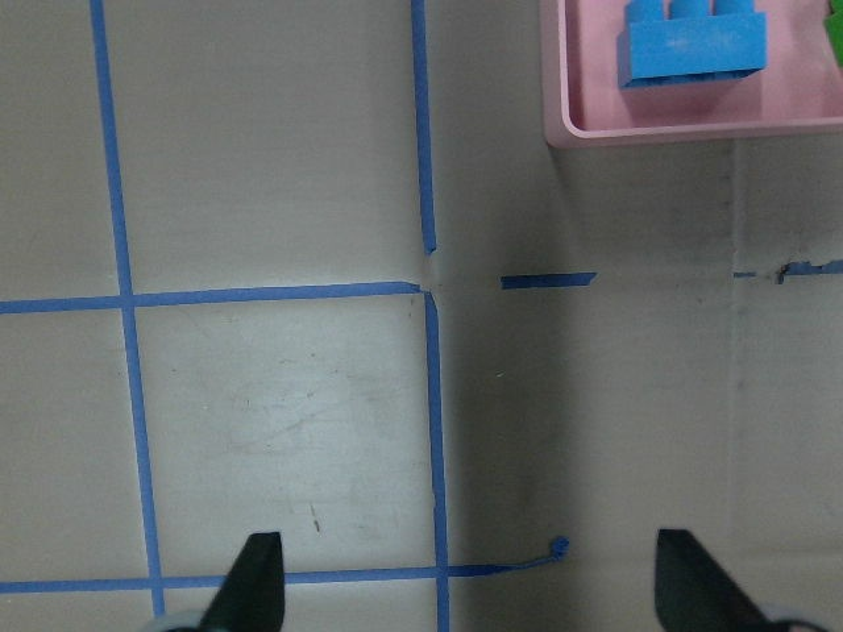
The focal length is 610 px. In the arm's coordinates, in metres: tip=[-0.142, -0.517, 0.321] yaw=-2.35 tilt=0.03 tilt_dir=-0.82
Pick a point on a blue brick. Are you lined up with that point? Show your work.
Blue brick: at (698, 45)
Going straight down, the gripper lands at: (443, 356)
Offset right in the picture ≈ 0.182 m
Offset up in the picture ≈ 0.223 m
Picture right, in the arm's axes = (cos(yaw), sin(yaw)) = (cos(-2.35), sin(-2.35)) = (-0.703, -0.711)
Picture up, in the arm's axes = (-sin(yaw), cos(yaw)) = (0.711, -0.703)
Move = offset right × picture right + offset up × picture up = 0.182 × (-0.703, -0.711) + 0.223 × (0.711, -0.703) = (0.031, -0.286) m
Goal = tip + move = (-0.142, -0.517) + (0.031, -0.286) = (-0.111, -0.803) m
Distance to move = √(0.031² + (-0.286)²) = 0.288 m
Lined up (within 0.02 m)? 0.288 ≥ 0.02, so no
